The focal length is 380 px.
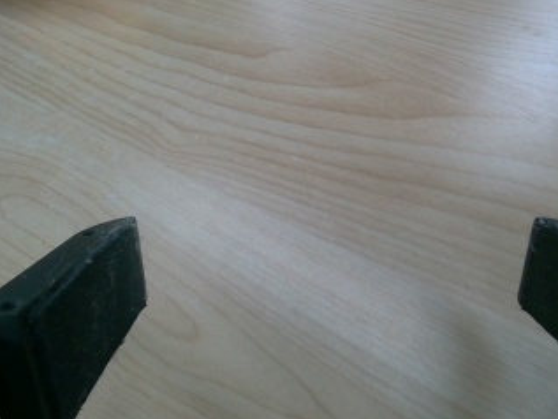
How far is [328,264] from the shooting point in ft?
0.415

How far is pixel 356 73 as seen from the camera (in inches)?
6.83

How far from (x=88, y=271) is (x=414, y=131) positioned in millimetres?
128

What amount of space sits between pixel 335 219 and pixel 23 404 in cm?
9.9

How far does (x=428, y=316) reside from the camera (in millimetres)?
114

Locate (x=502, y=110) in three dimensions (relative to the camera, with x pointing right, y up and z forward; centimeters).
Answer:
(9.2, 4.1, 15.2)

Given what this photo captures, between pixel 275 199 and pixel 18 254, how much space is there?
9.5 centimetres

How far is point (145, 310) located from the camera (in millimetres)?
126

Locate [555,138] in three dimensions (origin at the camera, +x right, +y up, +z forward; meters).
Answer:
(0.108, 0.028, 0.142)

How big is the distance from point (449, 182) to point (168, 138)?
0.377 ft

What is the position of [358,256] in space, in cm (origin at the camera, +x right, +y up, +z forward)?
(2.7, -1.6, 12.7)

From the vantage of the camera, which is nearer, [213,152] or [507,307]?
[507,307]

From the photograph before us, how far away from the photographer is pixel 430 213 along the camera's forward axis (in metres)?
0.132

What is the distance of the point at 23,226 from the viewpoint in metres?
0.150

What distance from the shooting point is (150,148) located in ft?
0.536

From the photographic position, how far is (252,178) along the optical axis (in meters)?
0.149

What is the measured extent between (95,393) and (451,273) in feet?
0.374

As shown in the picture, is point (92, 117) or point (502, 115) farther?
point (92, 117)

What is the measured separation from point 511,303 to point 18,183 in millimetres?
188

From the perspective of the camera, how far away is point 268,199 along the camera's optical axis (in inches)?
5.61

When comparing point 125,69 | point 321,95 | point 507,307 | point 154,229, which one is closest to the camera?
point 507,307

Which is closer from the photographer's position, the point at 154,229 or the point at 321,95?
the point at 154,229

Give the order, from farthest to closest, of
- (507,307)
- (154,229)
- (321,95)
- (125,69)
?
(125,69) → (321,95) → (154,229) → (507,307)
